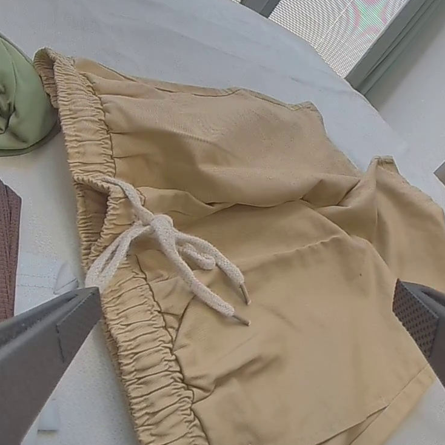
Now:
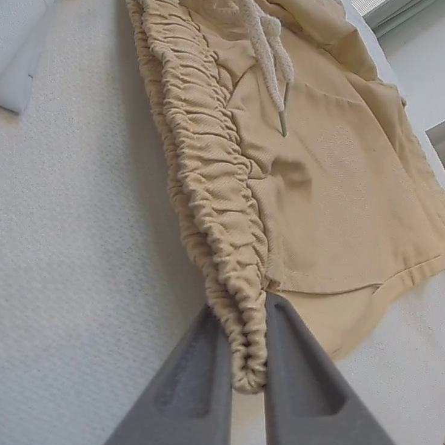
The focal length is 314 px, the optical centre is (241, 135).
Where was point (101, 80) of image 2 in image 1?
[100, 375]
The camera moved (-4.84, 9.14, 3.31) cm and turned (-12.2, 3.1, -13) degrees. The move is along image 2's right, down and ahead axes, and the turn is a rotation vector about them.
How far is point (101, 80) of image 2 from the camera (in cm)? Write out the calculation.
In image 1: (100, 375)
Lens distortion: too large to triangulate
Depth ≈ 10.7 cm
